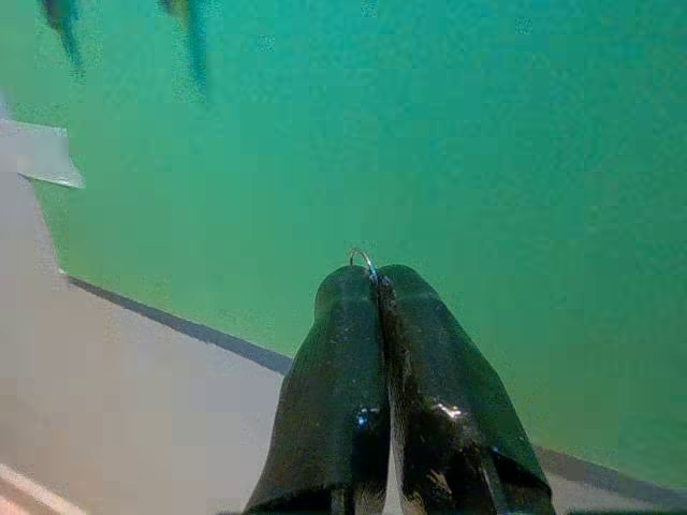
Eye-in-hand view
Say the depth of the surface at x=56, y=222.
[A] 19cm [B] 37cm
B

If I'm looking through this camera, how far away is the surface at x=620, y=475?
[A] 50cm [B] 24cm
B

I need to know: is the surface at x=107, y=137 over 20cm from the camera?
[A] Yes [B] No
A

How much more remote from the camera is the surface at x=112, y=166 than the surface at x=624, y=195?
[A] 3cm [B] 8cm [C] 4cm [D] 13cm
D

